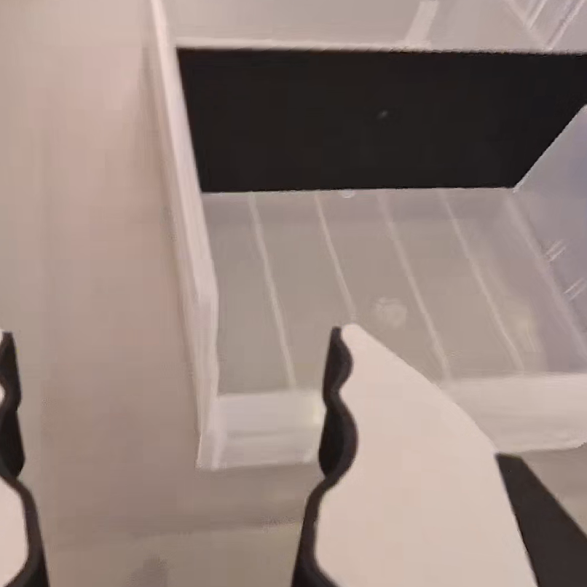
camera range to the black divider at x=387, y=119:
28.9 centimeters
closer one (the point at x=502, y=371, the point at x=341, y=502):
The point at x=341, y=502
depth reading for the point at x=84, y=370:
22.4 centimeters
lens-to-point at x=130, y=25 distance:
37.2 centimeters
the point at x=502, y=371 to the black divider at x=387, y=119 straight line:
12.2 centimeters
